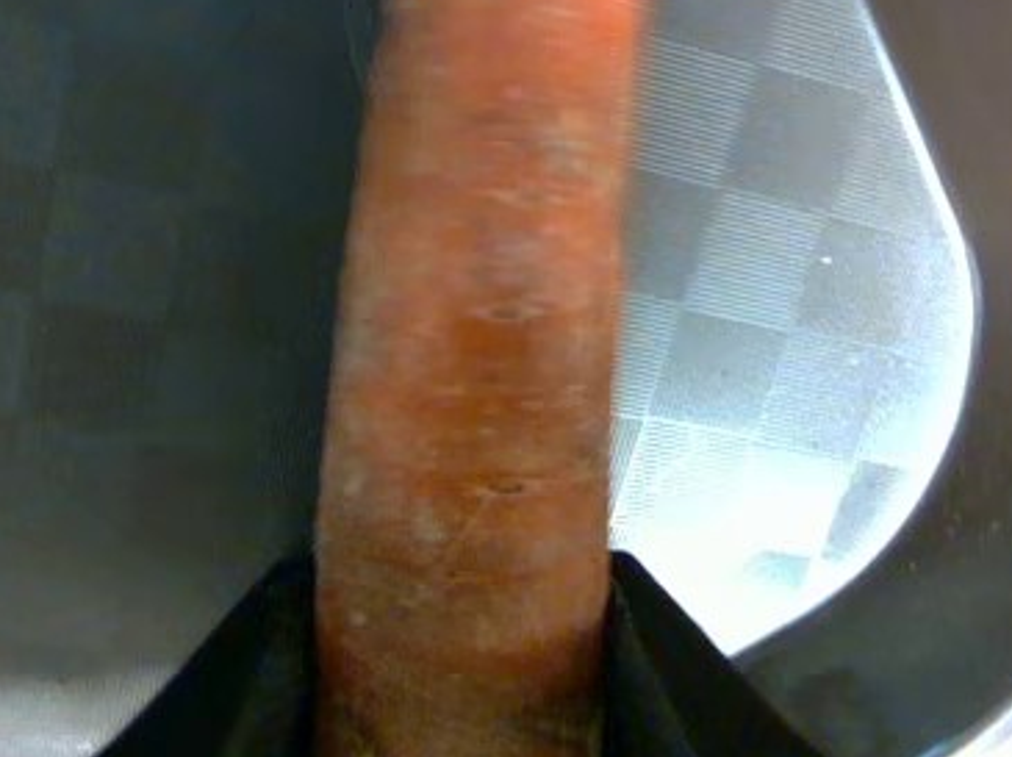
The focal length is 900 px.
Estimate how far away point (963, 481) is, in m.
0.10
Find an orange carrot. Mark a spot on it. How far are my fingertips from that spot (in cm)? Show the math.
Where the fingertips would meet: pixel (429, 605), depth ~ 9.5 cm
Orange carrot: pixel (461, 517), depth ~ 7.4 cm
Forward = object depth - fingertip depth = 7.4 - 9.5 = -2.1 cm
Right of the fingertips ~ 0.3 cm
Down from the fingertips ~ -1.5 cm
Distance = sqrt(forward**2 + right**2 + down**2) = sqrt((-2.1)**2 + 0.3**2 + (-1.5)**2) = 2.6 cm
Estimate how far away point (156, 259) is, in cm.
8.5
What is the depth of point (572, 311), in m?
0.08
